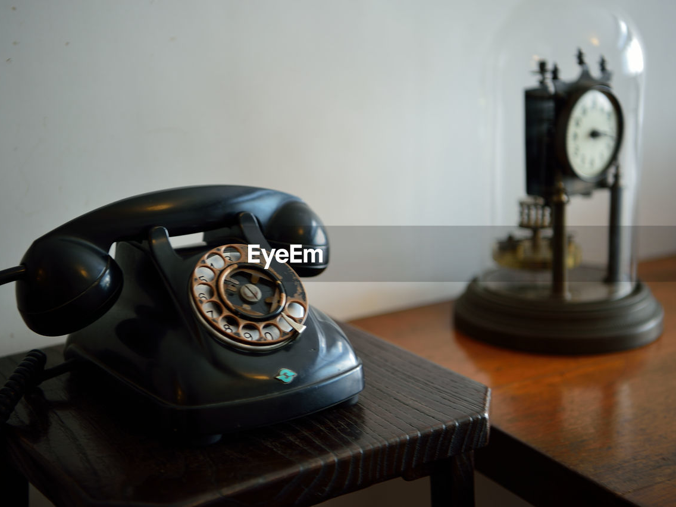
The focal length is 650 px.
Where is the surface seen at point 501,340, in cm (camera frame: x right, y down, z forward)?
(23, 12, 91)

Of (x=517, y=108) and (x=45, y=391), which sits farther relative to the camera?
(x=517, y=108)

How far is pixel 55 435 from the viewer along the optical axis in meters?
0.52

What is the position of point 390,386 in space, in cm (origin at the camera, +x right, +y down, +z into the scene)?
(5, 13, 61)

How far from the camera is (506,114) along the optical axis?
1033 millimetres

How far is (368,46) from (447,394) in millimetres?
592

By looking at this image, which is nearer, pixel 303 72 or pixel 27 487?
pixel 27 487

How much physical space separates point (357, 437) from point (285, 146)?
1.77ft

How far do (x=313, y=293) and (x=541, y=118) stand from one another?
1.38 feet

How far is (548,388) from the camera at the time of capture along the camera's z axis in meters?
0.77

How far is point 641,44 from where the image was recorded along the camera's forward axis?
105 centimetres

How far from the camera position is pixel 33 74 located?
75 cm

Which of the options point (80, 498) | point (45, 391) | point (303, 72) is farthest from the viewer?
point (303, 72)

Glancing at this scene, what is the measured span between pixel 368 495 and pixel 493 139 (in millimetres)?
598

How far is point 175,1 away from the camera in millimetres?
821

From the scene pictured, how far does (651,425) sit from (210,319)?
1.53 feet

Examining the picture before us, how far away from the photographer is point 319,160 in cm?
97

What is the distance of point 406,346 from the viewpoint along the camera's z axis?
0.93 meters

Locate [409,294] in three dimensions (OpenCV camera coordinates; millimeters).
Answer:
(124, 70, 1116)

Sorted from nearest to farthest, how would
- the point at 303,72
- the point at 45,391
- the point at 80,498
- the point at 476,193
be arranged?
the point at 80,498 < the point at 45,391 < the point at 303,72 < the point at 476,193

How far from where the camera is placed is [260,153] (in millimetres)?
920

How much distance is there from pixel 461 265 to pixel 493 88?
313 mm

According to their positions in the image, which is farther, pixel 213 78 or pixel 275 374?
pixel 213 78
